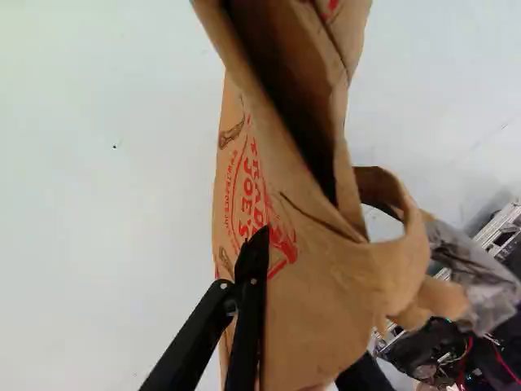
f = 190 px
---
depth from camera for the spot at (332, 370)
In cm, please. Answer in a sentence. The spot at (332, 370) has a depth from the camera of 7.7 centimetres.
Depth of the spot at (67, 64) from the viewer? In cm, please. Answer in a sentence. From the viewpoint of this photo, the spot at (67, 64) is 38.1 centimetres away.
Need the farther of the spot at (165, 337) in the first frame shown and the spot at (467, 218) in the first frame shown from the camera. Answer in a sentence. Comparing the spot at (467, 218) in the first frame shown and the spot at (165, 337) in the first frame shown, the more distant object is the spot at (165, 337) in the first frame shown.
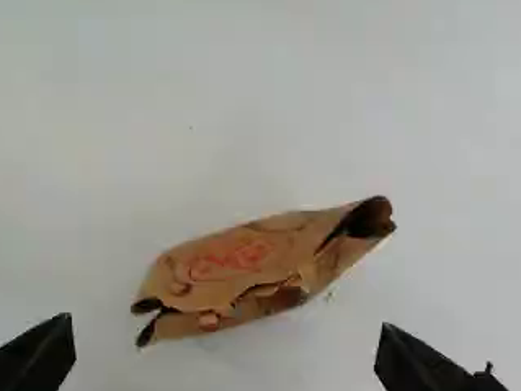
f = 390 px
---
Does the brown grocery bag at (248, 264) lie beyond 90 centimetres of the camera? No
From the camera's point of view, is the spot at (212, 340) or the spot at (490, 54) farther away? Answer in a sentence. Of the pair the spot at (490, 54) and the spot at (212, 340), the one farther out is the spot at (490, 54).
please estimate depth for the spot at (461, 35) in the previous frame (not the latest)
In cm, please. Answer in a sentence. The spot at (461, 35) in the previous frame (not the latest) sits 33.3 centimetres from the camera.
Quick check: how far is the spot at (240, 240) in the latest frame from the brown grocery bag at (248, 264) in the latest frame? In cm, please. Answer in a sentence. The distance from the spot at (240, 240) in the latest frame to the brown grocery bag at (248, 264) in the latest frame is 14.2 centimetres.
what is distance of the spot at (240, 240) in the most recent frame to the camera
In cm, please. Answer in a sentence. Measured from the camera, the spot at (240, 240) in the most recent frame is 73.7 centimetres away.
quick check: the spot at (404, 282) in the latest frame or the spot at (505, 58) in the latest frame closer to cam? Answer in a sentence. In the depth comparison of the spot at (404, 282) in the latest frame and the spot at (505, 58) in the latest frame, the closer one is the spot at (404, 282) in the latest frame.
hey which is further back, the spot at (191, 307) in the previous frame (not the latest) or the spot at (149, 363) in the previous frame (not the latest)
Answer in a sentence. When the spot at (191, 307) in the previous frame (not the latest) and the spot at (149, 363) in the previous frame (not the latest) are compared by camera distance, the farther is the spot at (149, 363) in the previous frame (not the latest).
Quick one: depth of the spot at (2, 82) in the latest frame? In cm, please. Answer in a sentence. Seen from the camera, the spot at (2, 82) in the latest frame lies at a depth of 87.9 centimetres.
